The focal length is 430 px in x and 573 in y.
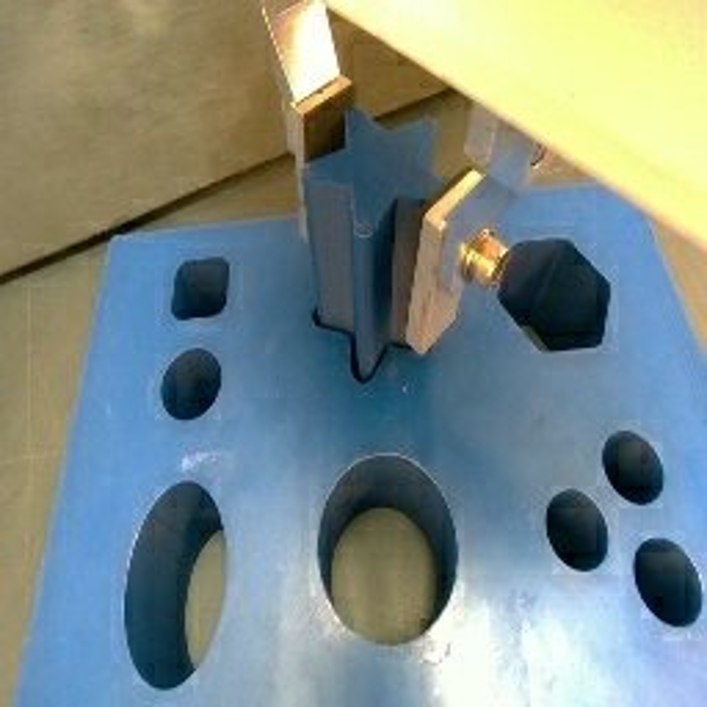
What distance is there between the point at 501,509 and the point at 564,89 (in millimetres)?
96

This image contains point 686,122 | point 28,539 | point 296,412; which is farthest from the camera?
point 28,539

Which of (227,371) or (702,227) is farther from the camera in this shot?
(227,371)

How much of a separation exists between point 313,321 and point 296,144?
0.051 m

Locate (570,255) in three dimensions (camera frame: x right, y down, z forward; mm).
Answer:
(92, -31, 176)

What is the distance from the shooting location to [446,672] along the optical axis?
11.9cm

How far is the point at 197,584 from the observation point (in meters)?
0.168

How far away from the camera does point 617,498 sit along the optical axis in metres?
0.135

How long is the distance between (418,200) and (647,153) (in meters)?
0.059

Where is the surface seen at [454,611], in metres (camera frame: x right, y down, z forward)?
(0.032, 0.055, 0.124)

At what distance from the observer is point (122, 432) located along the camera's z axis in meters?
0.152

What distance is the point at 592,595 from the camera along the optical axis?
0.124m

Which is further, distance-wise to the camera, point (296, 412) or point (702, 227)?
point (296, 412)

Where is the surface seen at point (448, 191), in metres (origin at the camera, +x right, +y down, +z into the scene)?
(0.026, -0.032, 0.110)

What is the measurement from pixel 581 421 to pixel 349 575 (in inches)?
3.73

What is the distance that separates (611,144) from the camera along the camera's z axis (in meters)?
0.068

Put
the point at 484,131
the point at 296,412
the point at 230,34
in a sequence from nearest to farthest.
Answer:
the point at 484,131 → the point at 296,412 → the point at 230,34

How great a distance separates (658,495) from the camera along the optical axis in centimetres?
13.5

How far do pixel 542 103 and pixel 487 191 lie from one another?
3.1 centimetres

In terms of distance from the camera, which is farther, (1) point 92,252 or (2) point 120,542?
(1) point 92,252

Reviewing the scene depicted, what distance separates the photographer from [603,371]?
0.153m

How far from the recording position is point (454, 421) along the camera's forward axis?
149mm

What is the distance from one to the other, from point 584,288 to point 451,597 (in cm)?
11.2
